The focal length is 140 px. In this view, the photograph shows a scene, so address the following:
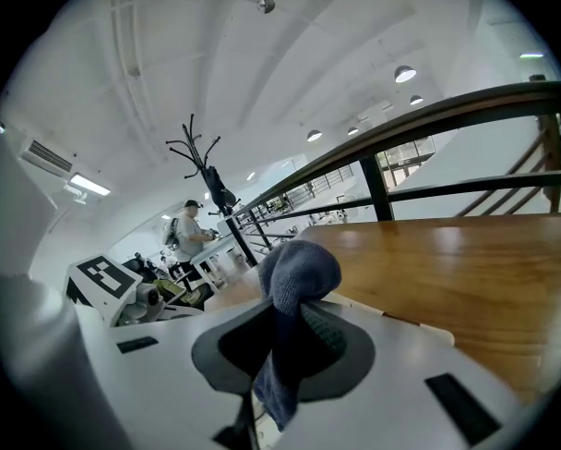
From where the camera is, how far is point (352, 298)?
0.745 feet

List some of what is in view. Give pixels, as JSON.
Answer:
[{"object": "person", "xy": [187, 236]}, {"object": "black coat stand", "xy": [206, 165]}]

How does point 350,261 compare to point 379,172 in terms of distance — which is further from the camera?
point 379,172

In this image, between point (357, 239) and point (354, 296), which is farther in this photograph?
point (357, 239)

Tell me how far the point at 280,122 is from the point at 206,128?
9.767ft

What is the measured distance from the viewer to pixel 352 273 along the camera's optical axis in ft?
0.949

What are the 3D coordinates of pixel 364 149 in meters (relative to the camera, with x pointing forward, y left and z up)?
(0.377, -0.267, 0.246)

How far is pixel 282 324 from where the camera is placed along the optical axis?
0.084m

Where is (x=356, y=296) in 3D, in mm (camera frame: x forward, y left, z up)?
(227, -146, -136)

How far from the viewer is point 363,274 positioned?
26.6 centimetres

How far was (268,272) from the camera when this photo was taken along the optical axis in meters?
0.110

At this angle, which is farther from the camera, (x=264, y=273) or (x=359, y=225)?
(x=359, y=225)

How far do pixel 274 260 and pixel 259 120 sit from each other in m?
6.008

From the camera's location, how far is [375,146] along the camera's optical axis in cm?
34.4

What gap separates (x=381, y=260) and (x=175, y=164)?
18.605 ft

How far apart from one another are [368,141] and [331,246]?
14.02 inches

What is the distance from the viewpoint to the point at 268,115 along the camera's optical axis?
441.9 centimetres

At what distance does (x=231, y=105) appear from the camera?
10.929ft
